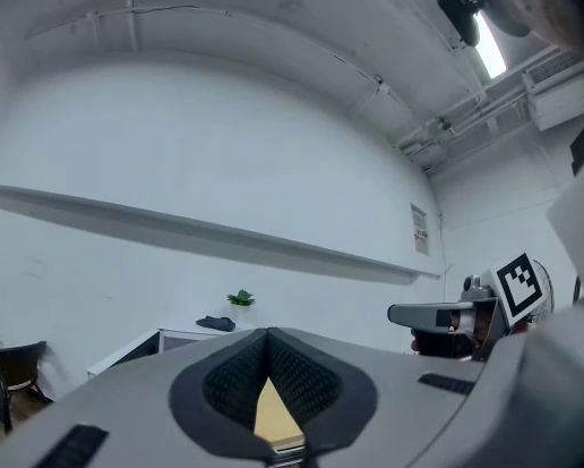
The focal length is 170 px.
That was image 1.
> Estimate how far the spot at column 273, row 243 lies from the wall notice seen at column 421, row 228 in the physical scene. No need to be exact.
6 ft
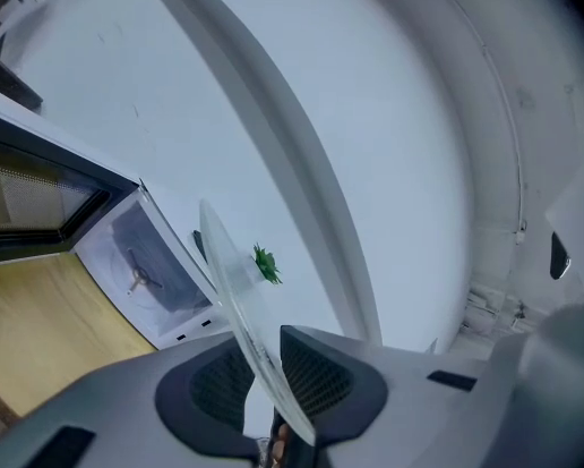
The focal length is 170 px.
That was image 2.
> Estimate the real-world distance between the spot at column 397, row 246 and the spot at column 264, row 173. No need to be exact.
2 ft
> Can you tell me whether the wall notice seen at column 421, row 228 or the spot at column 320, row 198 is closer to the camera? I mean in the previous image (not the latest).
the spot at column 320, row 198
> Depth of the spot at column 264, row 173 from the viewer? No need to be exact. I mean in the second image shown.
2 ft
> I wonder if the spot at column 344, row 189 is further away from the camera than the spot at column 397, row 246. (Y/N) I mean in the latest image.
N
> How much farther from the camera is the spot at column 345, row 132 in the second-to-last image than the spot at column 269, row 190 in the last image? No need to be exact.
3 ft
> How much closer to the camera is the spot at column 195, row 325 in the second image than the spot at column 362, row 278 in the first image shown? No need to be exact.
4 ft
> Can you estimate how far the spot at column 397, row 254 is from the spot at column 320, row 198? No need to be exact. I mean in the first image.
3 ft
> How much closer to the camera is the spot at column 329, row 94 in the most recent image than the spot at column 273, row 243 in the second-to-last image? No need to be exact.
2 ft
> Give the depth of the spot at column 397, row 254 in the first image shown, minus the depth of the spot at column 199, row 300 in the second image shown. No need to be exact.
4 ft
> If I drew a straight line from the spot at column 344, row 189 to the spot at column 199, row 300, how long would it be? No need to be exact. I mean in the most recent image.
2 ft
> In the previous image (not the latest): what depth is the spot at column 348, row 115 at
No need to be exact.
5 ft
